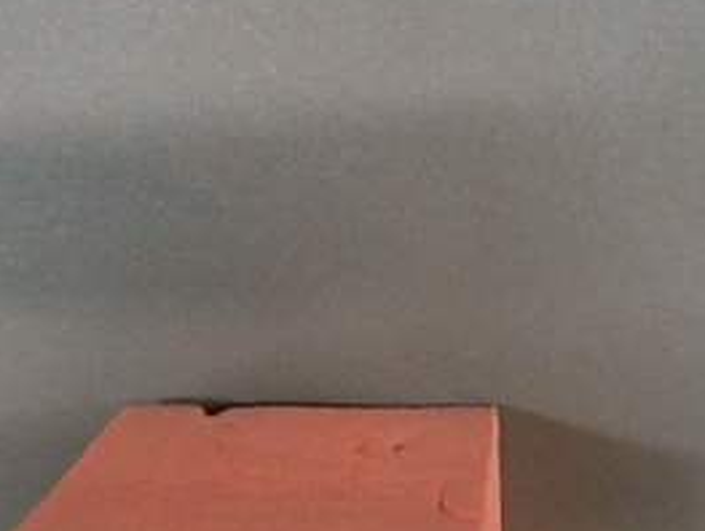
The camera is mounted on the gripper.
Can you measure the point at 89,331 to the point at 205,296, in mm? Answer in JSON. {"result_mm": 21}
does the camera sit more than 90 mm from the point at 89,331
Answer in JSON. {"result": true}
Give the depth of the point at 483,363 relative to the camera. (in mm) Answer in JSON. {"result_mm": 158}
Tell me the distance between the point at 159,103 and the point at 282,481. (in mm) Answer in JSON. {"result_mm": 61}
